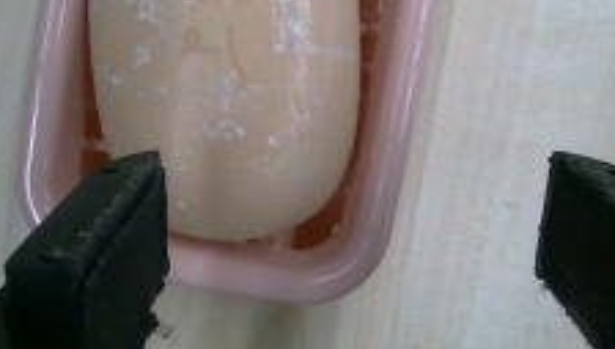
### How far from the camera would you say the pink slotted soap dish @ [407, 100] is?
13.2 cm

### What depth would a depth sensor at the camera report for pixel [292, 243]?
14.0 cm

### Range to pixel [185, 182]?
12.2 cm

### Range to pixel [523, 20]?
16.3 cm

